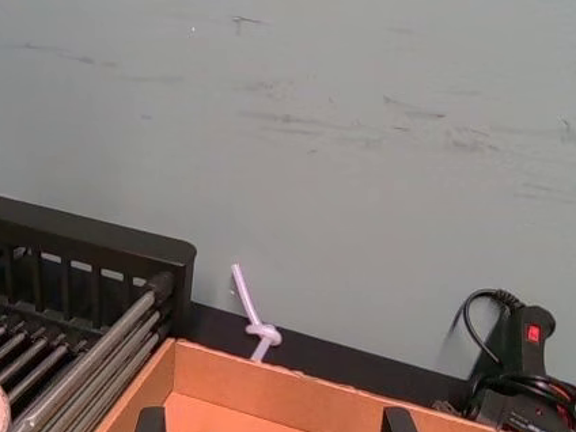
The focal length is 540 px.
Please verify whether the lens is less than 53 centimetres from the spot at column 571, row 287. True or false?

true

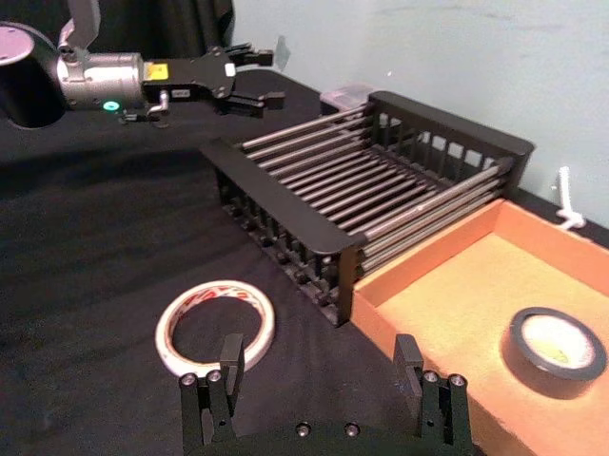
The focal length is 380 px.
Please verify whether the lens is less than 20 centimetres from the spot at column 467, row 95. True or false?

false

